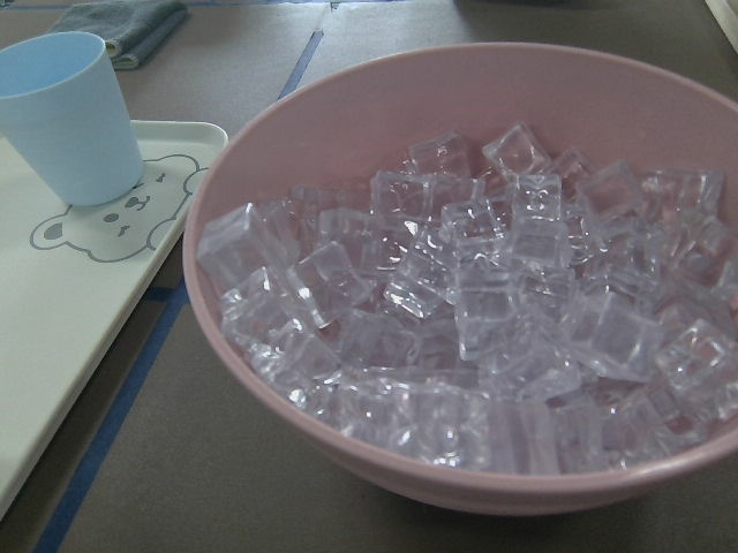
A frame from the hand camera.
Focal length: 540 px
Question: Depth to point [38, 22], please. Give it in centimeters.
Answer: It's roughly 58.5 centimeters from the lens.

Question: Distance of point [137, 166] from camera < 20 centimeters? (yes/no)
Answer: No.

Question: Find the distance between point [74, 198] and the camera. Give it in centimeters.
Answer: It's roughly 34.0 centimeters from the lens.

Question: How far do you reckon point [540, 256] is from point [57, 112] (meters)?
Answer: About 0.267 meters, straight-line.

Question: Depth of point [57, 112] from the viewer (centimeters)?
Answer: It's about 29.4 centimeters away.

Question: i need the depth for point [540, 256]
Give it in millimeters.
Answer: It's about 195 millimeters away.

